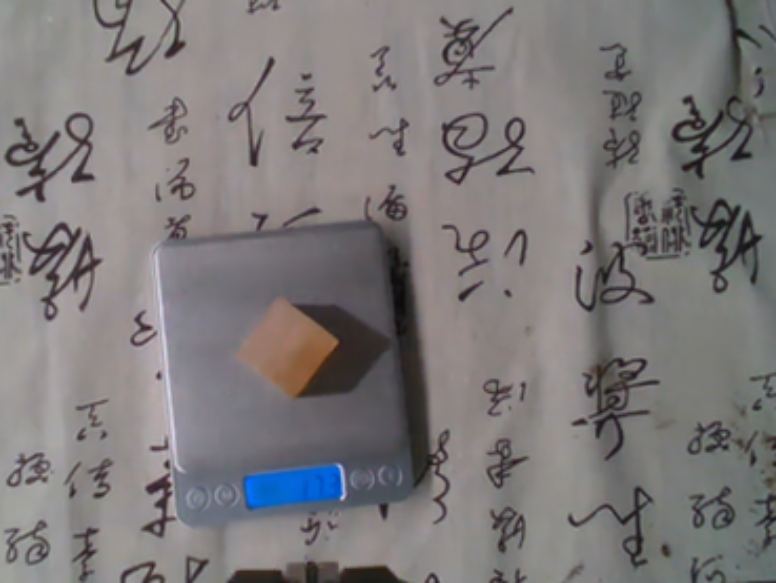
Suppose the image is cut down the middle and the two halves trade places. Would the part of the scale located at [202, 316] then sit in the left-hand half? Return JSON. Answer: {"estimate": "no"}
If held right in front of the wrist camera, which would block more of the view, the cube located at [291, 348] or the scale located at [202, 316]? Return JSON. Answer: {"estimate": "the scale"}
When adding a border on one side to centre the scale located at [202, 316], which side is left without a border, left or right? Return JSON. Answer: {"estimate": "right"}
